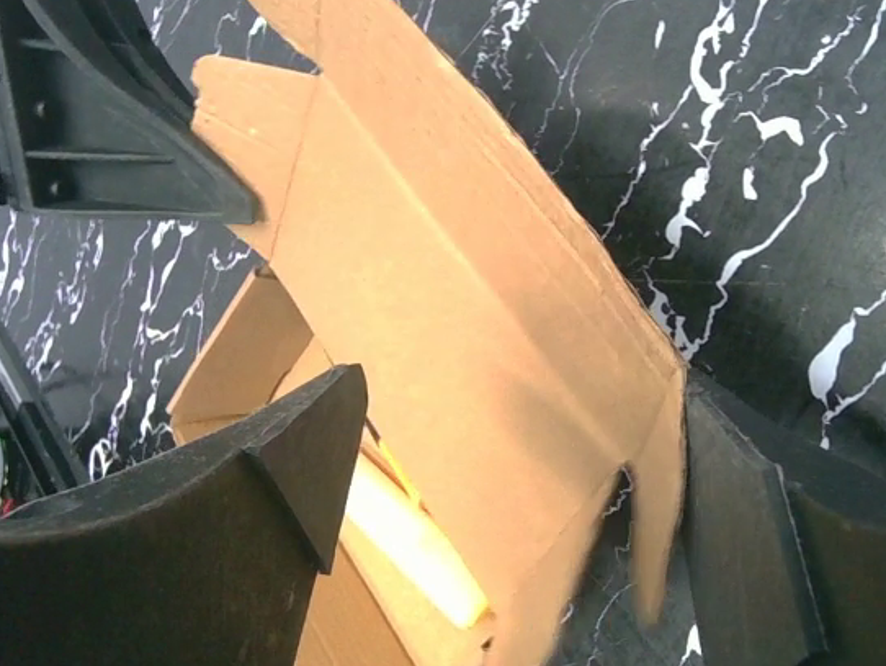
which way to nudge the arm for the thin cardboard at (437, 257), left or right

Left

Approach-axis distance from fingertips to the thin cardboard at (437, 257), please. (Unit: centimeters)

6.0 cm

